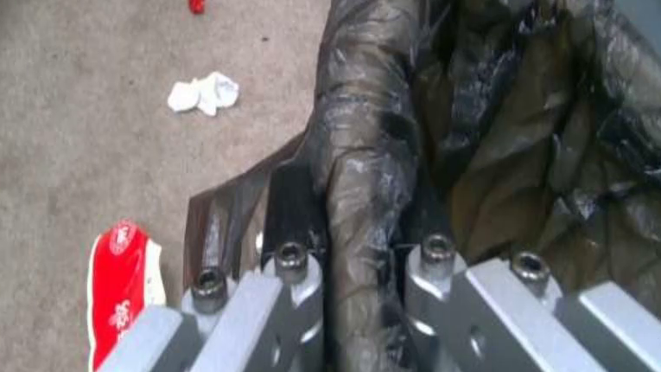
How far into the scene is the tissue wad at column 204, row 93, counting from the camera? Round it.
It's roughly 71 centimetres from the lens.
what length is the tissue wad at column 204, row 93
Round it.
It comes to about 12 centimetres.
